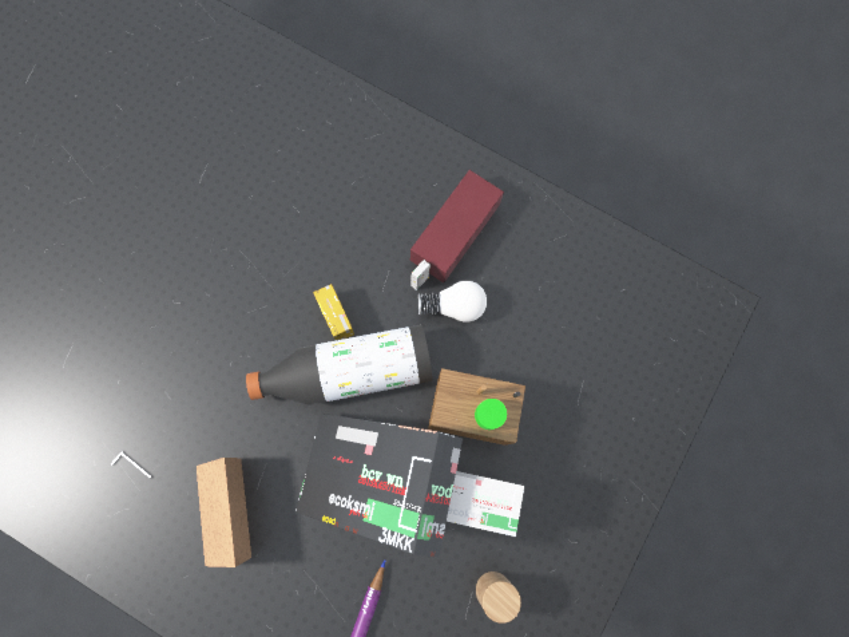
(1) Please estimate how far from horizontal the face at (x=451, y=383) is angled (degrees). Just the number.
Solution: 0
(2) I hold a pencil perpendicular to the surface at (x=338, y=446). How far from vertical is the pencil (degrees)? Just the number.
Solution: 46
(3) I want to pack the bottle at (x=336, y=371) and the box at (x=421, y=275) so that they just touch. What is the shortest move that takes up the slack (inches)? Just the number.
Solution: 2
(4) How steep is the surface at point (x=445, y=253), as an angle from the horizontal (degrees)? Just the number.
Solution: 0
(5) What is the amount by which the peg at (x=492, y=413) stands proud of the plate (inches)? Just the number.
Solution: 1
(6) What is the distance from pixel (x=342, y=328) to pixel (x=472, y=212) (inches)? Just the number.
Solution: 8
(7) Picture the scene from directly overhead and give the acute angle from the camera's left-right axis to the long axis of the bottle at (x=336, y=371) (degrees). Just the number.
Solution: 11
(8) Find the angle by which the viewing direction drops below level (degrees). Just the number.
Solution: 77
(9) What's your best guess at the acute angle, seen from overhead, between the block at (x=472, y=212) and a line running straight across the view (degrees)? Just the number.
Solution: 55
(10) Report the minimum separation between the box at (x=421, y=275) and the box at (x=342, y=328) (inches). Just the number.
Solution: 3
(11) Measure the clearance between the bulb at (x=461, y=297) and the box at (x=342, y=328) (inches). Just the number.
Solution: 3
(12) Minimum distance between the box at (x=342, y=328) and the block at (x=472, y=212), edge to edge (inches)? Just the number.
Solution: 4
